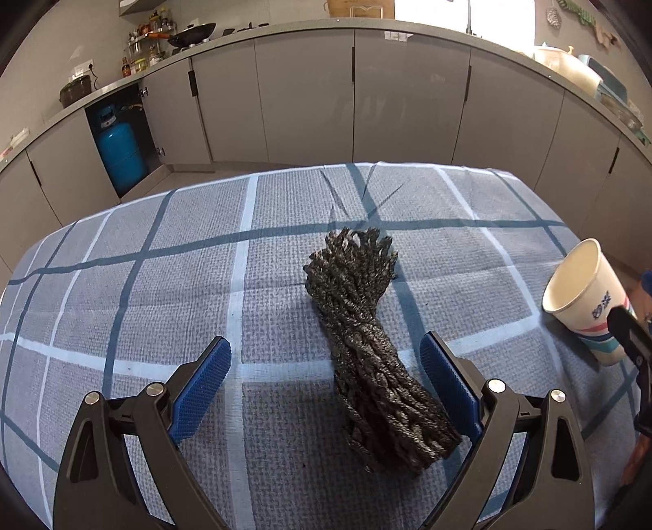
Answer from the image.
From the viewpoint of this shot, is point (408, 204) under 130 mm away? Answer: no
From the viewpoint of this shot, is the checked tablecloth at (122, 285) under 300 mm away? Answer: yes
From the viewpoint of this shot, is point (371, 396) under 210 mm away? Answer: yes
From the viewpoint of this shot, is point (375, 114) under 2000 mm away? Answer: yes
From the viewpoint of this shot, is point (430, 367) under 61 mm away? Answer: no
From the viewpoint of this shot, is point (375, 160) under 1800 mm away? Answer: yes
